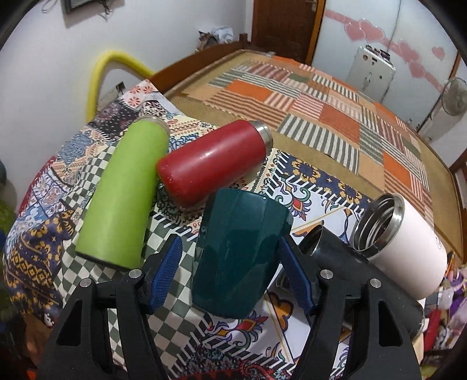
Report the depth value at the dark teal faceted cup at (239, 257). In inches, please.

About 4 in

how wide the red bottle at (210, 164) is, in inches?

About 2 in

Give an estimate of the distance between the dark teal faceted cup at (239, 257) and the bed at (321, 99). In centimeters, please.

About 80 cm

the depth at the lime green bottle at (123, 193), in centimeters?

About 14 cm

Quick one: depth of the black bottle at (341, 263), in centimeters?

About 10 cm

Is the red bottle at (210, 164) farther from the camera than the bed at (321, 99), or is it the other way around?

The bed

